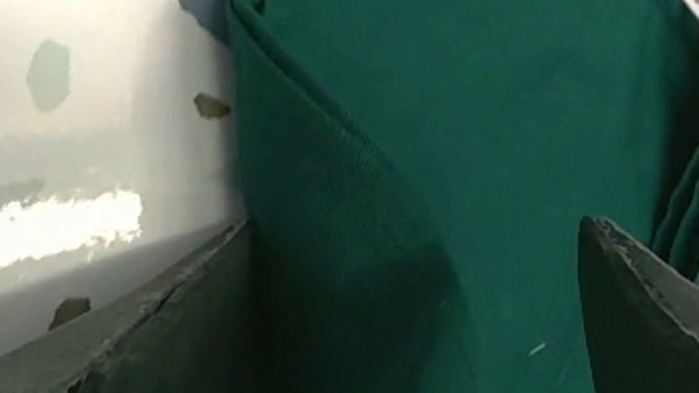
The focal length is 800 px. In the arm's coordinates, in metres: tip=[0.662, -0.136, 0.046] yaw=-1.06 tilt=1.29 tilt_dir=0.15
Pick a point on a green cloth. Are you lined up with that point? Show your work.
Green cloth: at (473, 62)
Going straight down, the gripper lands at: (389, 234)
Gap right in the image ≈ 0.046 m
Gap up in the image ≈ 0.050 m
Image right, in the arm's axes = (cos(yaw), sin(yaw)) = (cos(-1.06), sin(-1.06)) = (0.489, -0.872)
Image up, in the arm's axes = (-sin(yaw), cos(yaw)) = (0.872, 0.489)
Move = gap right * image right + gap up * image up = 0.046 * (0.489, -0.872) + 0.050 * (0.872, 0.489) = (0.066, -0.016) m
Goal = tip + move = (0.662, -0.136) + (0.066, -0.016) = (0.728, -0.152) m
Length of the move = sqrt(0.066^2 + (-0.016)^2) = 0.068 m
Lined up (within 0.02 m)? 0.068 >= 0.02, so no
